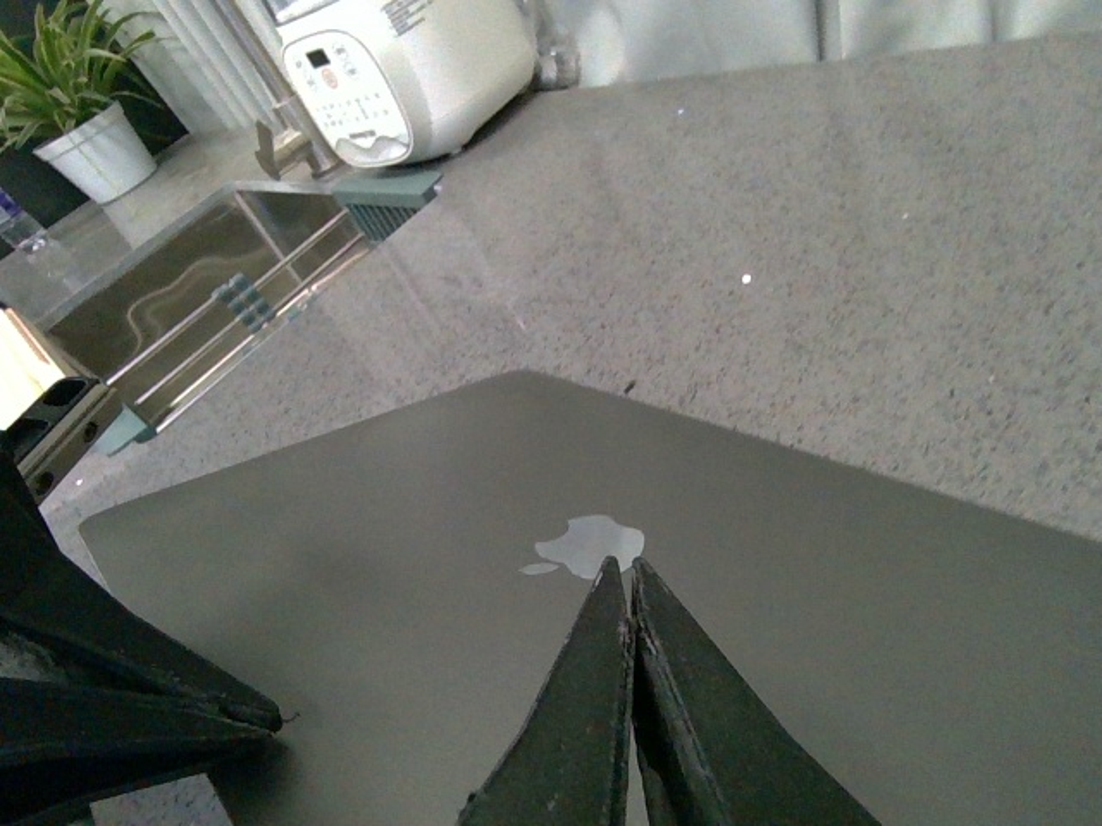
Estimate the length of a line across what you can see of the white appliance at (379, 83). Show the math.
Actual size ≈ 23.6 cm
Edge pixels: (291, 83), (527, 83)
Size in pixels = 527 - 291 = 236 px
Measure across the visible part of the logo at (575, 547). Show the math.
Actual size ≈ 4.3 cm
Edge pixels: (536, 547), (643, 547)
Size in pixels = 643 - 536 = 107 px
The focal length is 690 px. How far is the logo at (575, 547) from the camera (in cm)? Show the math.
Depth = focal length * actual size / size in pixels = 690 * 4.3 / 107 = 27.7 cm
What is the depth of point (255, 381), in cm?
51.6
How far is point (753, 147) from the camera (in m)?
0.46
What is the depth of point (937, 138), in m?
0.39
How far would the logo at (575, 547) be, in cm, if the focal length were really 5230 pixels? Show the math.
Depth = focal length * actual size / size in pixels = 5230 * 4.3 / 107 = 210.2 cm
